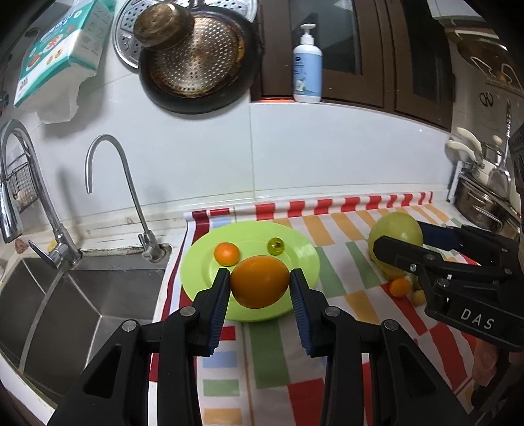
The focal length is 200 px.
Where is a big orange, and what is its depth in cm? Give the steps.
Position in the image: (259, 281)
Opposite edges: (259, 255), (259, 308)
Apparent size = 308 - 255 = 53 px
Physical size ≈ 3.1 cm
Depth = focal length × physical size / apparent size = 200 × 3.1 / 53 = 11.7 cm
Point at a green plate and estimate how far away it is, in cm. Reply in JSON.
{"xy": [250, 235], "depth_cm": 37.8}
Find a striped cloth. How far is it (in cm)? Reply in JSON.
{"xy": [259, 379], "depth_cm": 17.0}
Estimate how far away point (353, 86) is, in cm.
37.5
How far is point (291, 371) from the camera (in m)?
0.18
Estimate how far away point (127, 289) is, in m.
0.30
